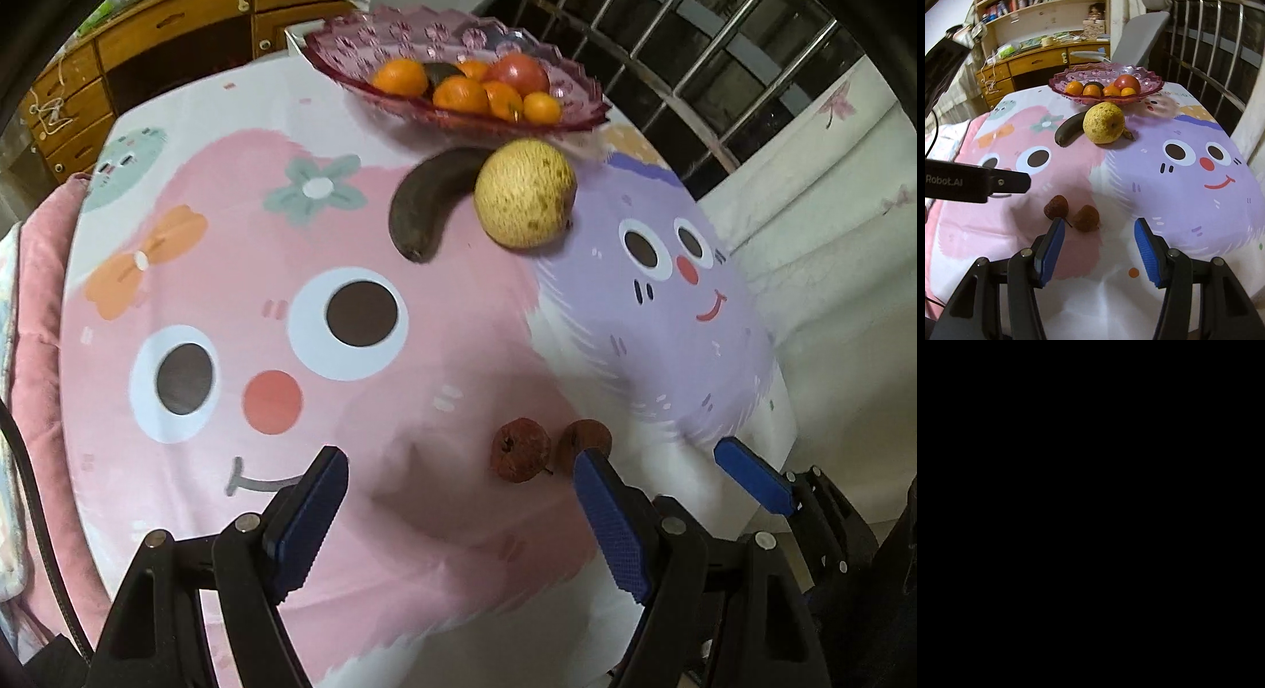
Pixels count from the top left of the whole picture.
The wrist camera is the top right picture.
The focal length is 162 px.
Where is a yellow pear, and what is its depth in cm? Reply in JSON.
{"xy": [1104, 122], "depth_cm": 23.1}
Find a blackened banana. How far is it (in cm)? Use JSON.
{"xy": [1067, 130], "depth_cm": 27.5}
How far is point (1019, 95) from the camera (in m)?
0.450
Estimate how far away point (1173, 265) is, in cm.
6.9
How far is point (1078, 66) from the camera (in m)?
0.389
